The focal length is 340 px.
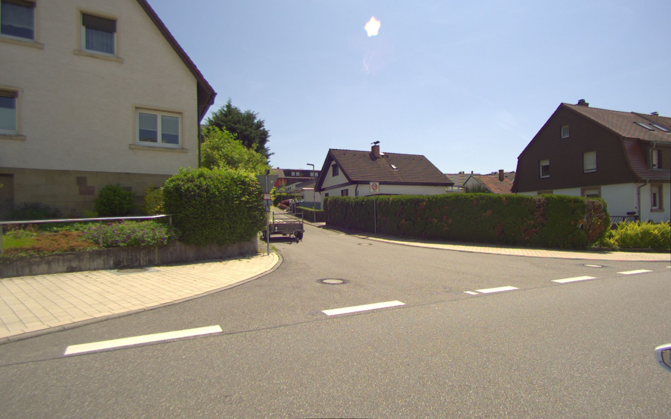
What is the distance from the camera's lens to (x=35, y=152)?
10.6 m

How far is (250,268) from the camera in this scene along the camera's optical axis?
8811 mm

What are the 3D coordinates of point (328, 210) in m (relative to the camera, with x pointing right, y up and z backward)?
(-0.74, 0.15, -27.28)

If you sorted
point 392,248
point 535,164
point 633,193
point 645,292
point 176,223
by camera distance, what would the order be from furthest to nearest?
point 535,164, point 633,193, point 392,248, point 176,223, point 645,292

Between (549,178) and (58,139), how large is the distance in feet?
99.8

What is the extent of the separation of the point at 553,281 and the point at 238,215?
349 inches

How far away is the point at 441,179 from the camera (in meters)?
37.2

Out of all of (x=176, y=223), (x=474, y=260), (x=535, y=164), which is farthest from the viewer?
(x=535, y=164)

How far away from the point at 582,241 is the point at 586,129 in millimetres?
12966

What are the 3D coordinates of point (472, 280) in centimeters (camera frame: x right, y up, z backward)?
(306, -149, -784)

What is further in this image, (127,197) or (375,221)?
(375,221)

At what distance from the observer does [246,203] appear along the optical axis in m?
11.6

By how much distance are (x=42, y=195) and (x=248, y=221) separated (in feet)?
20.4

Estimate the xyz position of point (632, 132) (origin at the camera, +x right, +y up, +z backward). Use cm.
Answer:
(2031, 529, -2376)

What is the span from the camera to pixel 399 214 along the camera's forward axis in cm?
1870

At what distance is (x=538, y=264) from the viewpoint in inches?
408

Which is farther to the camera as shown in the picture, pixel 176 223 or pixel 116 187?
pixel 116 187

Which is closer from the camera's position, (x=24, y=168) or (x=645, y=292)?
(x=645, y=292)

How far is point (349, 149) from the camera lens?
37684mm

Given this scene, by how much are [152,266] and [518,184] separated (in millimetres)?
29916

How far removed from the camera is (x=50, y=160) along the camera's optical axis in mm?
10706

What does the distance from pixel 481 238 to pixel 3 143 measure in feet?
60.4

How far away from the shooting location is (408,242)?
1626cm
